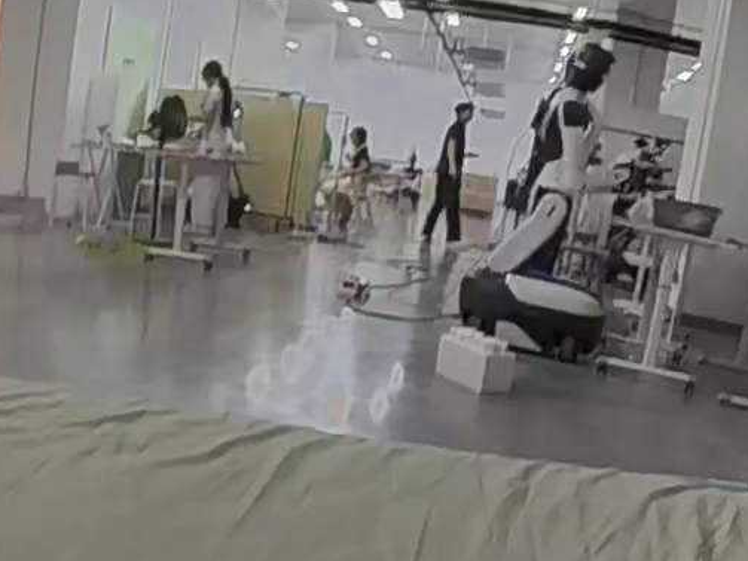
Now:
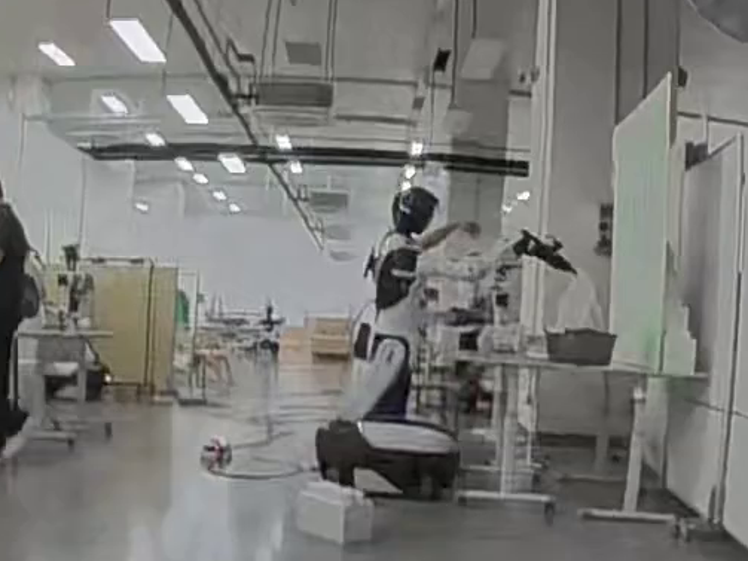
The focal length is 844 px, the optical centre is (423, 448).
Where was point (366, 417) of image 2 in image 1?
[515, 270]
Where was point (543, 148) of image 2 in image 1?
[719, 26]
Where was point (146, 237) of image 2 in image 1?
[294, 75]
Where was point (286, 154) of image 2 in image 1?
[445, 4]
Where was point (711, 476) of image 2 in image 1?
out of view
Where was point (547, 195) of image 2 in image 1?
[718, 75]
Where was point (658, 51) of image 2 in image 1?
out of view
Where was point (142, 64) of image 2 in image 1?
out of view
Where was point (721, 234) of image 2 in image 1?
out of view
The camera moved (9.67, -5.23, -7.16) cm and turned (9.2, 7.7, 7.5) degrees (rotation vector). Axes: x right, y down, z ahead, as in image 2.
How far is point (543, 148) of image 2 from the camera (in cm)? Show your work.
Same point in image 1: (719, 26)
Lens distortion: too large to triangulate
Depth by eye ≈ 586.1 cm
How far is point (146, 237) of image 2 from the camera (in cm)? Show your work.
Same point in image 1: (294, 75)
Lens distortion: too large to triangulate
Depth by eye ≈ 709.7 cm
